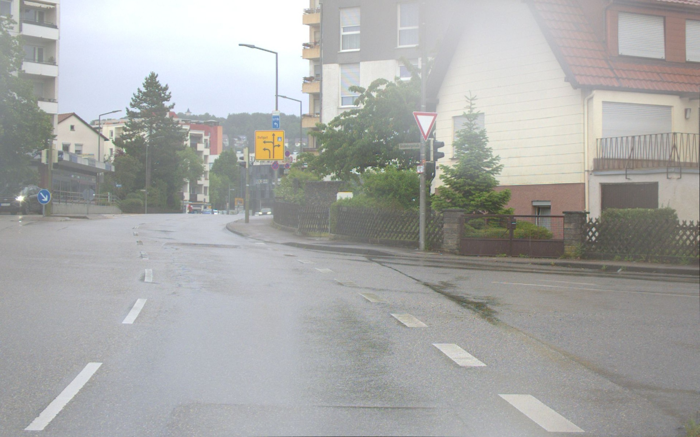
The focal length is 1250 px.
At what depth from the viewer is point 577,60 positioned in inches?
1282

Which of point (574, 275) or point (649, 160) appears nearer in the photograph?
point (574, 275)

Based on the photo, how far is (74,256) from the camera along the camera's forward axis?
25.7 m

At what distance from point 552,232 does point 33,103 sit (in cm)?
5012

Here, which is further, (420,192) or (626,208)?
(420,192)

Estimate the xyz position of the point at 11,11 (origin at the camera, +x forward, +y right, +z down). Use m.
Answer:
(74.25, -19.96, -11.97)

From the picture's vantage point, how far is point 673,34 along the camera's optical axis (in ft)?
113

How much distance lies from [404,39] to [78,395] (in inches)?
2166

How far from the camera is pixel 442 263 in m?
27.1

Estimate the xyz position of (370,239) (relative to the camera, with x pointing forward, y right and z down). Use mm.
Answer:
(34065, 634, 681)

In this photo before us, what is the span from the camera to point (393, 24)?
208 feet

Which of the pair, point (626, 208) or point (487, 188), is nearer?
point (626, 208)

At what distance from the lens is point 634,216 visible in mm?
28859

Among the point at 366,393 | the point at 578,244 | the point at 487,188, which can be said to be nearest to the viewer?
the point at 366,393

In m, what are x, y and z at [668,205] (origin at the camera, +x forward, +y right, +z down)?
(30.41, 7.81, -0.22)

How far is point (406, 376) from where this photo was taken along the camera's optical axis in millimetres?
10472

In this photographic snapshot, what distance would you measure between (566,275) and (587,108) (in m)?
10.3

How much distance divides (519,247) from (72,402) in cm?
2204

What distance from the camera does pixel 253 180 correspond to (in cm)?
6240

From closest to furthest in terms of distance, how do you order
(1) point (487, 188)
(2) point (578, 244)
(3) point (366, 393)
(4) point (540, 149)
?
(3) point (366, 393)
(2) point (578, 244)
(1) point (487, 188)
(4) point (540, 149)

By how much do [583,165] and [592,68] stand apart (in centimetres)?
254

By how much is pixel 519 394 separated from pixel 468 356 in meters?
1.97

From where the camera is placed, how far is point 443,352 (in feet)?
39.6
